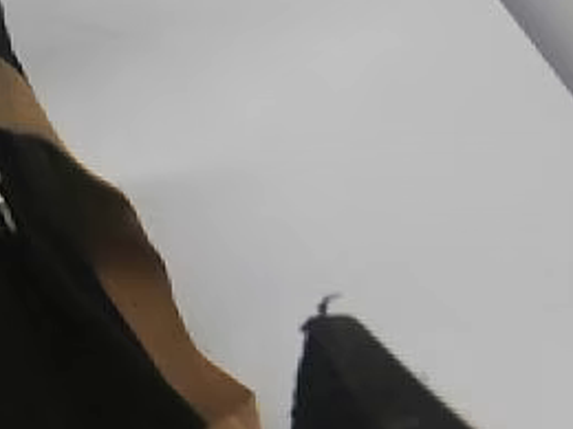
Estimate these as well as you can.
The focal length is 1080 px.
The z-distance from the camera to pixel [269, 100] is 549mm.
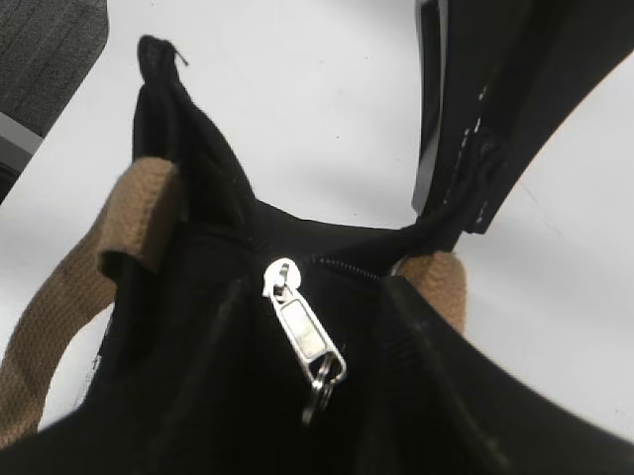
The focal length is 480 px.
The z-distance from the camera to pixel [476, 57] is 124mm.
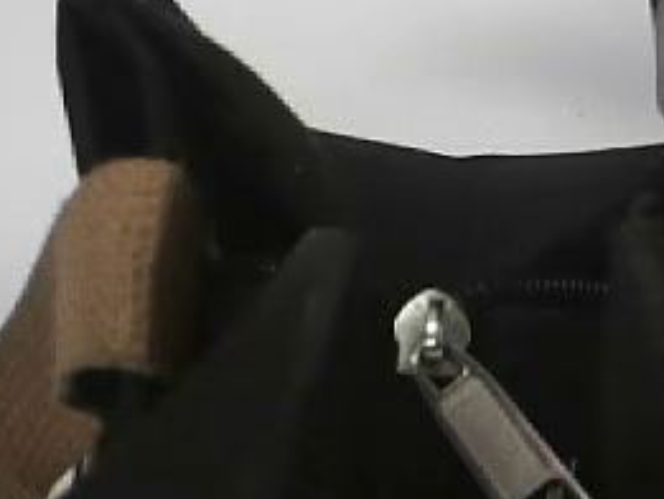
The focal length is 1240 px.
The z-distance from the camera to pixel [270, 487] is 80mm.
